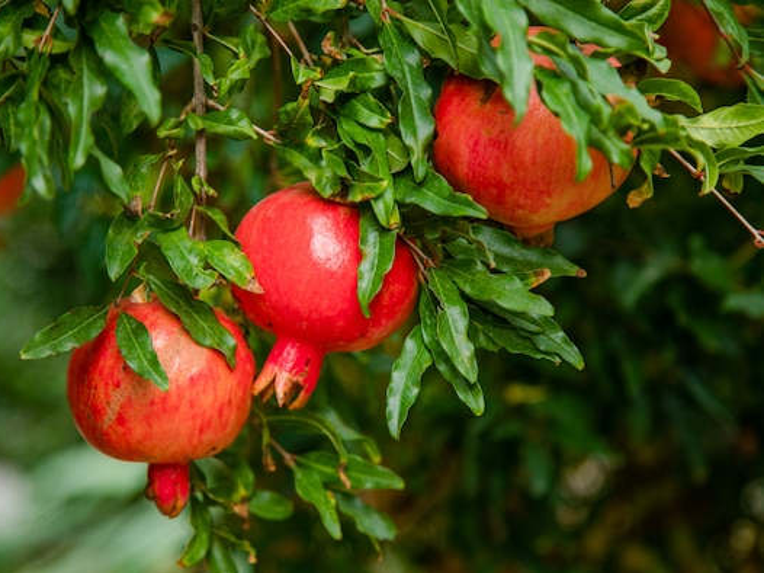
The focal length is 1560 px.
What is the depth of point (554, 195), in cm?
68.3
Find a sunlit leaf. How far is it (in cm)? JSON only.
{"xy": [66, 333], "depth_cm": 71.7}
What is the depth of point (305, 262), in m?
0.700
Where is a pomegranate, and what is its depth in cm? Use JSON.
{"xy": [313, 288], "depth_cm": 70.3}
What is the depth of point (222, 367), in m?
0.719
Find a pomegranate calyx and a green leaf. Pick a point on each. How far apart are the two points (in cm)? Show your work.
Pomegranate calyx: at (289, 373), depth ≈ 74.2 cm
Green leaf: at (410, 95), depth ≈ 69.2 cm
Gap across the image ≈ 13.7 cm
Depth gap = 74.2 - 69.2 = 5.0 cm
Total distance = sqrt(gap across the image^2 + depth gap^2) = sqrt(13.7^2 + 5.0^2) = 14.6 cm
